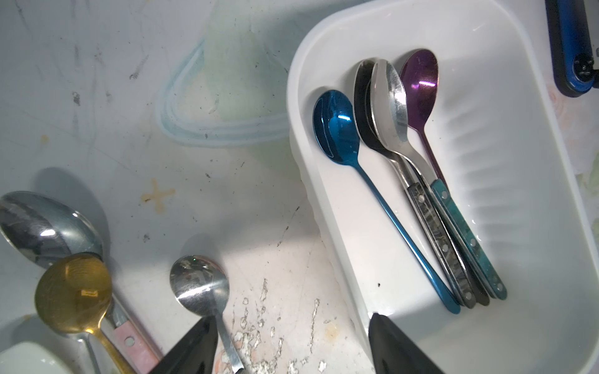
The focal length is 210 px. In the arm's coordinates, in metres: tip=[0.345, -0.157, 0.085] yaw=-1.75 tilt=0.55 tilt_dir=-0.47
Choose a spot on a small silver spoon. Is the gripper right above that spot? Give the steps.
Small silver spoon: pixel (197, 285)
Going straight down, the gripper lands at: (278, 267)
Gap right in the image ≈ -0.055 m
Gap up in the image ≈ -0.003 m
Image right, in the arm's axes = (cos(yaw), sin(yaw)) = (cos(-1.75), sin(-1.75)) = (-0.178, -0.984)
Image up, in the arm's axes = (-sin(yaw), cos(yaw)) = (0.984, -0.178)
Move = gap right × image right + gap up × image up = -0.055 × (-0.178, -0.984) + (-0.003) × (0.984, -0.178) = (0.007, 0.055) m
Goal = tip + move = (0.345, -0.157) + (0.007, 0.055) = (0.352, -0.102) m
Length of the move = √(0.007² + 0.055²) = 0.055 m
Lined up (within 0.02 m)? 0.055 ≥ 0.02, so no
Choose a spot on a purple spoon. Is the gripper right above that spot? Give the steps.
Purple spoon: pixel (420, 86)
Going straight down, the gripper lands at: (278, 267)
Gap right in the image ≈ 0.109 m
Gap up in the image ≈ 0.134 m
Image right, in the arm's axes = (cos(yaw), sin(yaw)) = (cos(-1.75), sin(-1.75)) = (-0.178, -0.984)
Image up, in the arm's axes = (-sin(yaw), cos(yaw)) = (0.984, -0.178)
Move = gap right × image right + gap up × image up = 0.109 × (-0.178, -0.984) + 0.134 × (0.984, -0.178) = (0.112, -0.131) m
Goal = tip + move = (0.345, -0.157) + (0.112, -0.131) = (0.457, -0.288) m
Length of the move = √(0.112² + (-0.131)²) = 0.172 m
Lined up (within 0.02 m)? 0.172 ≥ 0.02, so no
